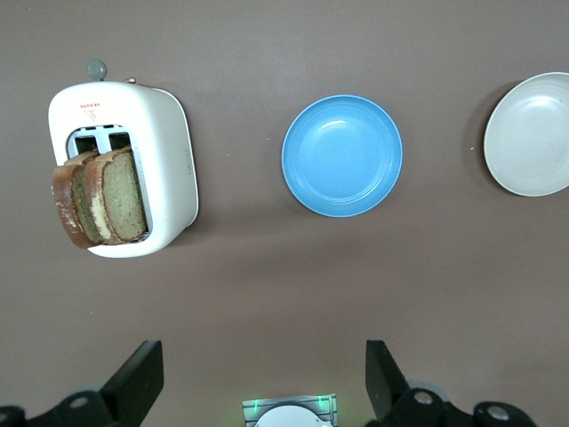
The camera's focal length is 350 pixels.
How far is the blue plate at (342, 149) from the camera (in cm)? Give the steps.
Actual span ≈ 19.8 cm
Opposite edges: (342, 95), (342, 216)
Span in the image = 216 - 95 = 121 px
Distance from the camera = focal length · actual span / span in the image = 350 · 19.8 / 121 = 57.3 cm
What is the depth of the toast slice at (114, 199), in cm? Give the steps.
Actual span ≈ 10.5 cm
Opposite edges: (104, 154), (124, 242)
Span in the image = √((124 - 104)² + (242 - 154)²) = 90 px
Distance from the camera = focal length · actual span / span in the image = 350 · 10.5 / 90 = 40.8 cm
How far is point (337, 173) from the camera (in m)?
0.59
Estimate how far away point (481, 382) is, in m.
0.71
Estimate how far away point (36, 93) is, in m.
0.55
